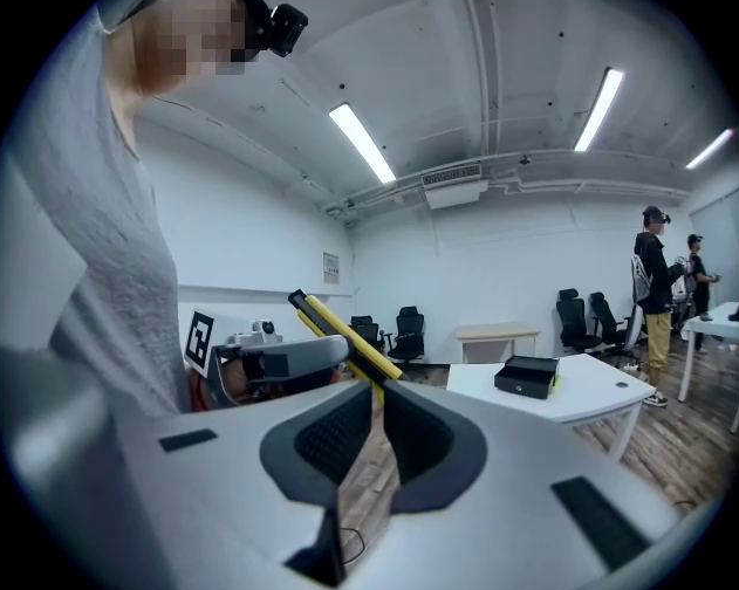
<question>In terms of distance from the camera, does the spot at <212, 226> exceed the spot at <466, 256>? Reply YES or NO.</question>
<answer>NO</answer>
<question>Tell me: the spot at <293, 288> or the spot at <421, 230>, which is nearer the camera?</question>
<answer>The spot at <293, 288>, I think.</answer>
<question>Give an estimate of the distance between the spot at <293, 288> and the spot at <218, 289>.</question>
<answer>Approximately 95 cm.</answer>
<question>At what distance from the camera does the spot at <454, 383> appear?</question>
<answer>Approximately 73 cm.</answer>
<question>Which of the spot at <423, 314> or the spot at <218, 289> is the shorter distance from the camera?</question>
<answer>The spot at <218, 289> is in front.</answer>
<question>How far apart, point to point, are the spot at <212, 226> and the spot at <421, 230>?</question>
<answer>About 299 cm.</answer>
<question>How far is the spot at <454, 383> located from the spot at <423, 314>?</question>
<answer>Around 223 cm.</answer>
